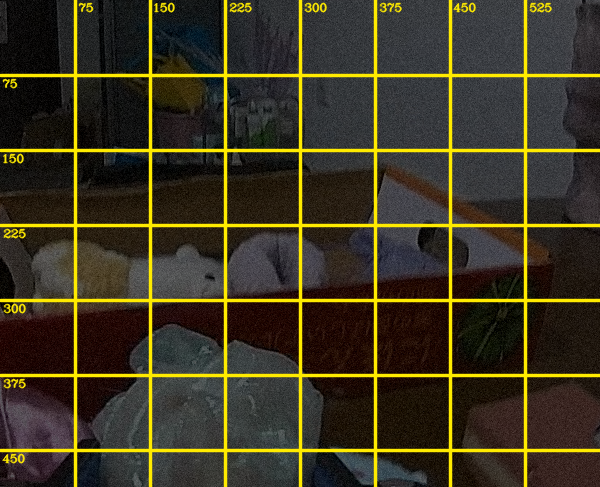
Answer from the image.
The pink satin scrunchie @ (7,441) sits 0.217 meters from the camera.
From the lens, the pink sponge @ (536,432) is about 0.270 meters away.
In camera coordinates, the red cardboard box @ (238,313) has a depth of 0.303 meters.
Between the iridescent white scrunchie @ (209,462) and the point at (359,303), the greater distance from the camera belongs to the point at (359,303).
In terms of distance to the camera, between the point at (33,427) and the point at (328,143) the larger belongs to the point at (328,143).
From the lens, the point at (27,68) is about 4.285 meters away.
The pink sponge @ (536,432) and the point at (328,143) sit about 1.740 meters from each other.
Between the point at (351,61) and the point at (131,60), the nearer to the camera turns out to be the point at (351,61).
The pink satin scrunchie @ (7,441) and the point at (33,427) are 0.012 meters apart.
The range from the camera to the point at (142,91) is 2.691 meters.
